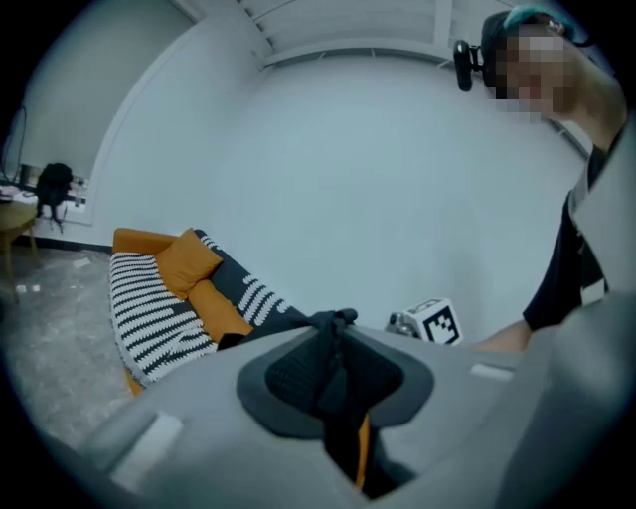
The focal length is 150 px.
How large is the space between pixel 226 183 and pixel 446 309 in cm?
138.6

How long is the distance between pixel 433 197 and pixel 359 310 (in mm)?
614

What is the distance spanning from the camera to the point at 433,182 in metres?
0.569

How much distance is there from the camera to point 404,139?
618 millimetres

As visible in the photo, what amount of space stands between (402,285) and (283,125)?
1259mm

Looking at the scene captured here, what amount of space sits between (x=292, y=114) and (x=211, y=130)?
108.0 centimetres

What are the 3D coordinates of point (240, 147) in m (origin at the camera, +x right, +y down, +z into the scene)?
(-0.672, -0.862, 0.984)

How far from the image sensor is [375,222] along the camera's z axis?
0.643 meters

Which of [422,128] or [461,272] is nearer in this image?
[461,272]

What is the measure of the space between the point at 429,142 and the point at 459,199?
339 millimetres

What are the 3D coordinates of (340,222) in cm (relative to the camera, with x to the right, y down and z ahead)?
(7.9, -14.6, 69.3)

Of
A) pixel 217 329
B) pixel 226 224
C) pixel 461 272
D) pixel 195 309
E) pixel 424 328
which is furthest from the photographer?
pixel 226 224

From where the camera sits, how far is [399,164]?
2.042 ft

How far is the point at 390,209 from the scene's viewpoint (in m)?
0.627

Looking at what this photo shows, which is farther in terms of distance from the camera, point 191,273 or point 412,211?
point 191,273

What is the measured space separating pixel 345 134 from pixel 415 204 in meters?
0.556

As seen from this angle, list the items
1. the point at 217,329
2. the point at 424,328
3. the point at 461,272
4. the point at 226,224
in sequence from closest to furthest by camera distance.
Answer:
the point at 424,328 → the point at 461,272 → the point at 217,329 → the point at 226,224

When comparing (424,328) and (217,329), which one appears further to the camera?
(217,329)

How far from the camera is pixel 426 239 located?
56.9 centimetres

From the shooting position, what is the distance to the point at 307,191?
761mm

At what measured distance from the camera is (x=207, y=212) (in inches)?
40.71

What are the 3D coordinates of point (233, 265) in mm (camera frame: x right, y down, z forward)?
(-549, 77, 828)

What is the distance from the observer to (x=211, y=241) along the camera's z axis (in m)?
0.951
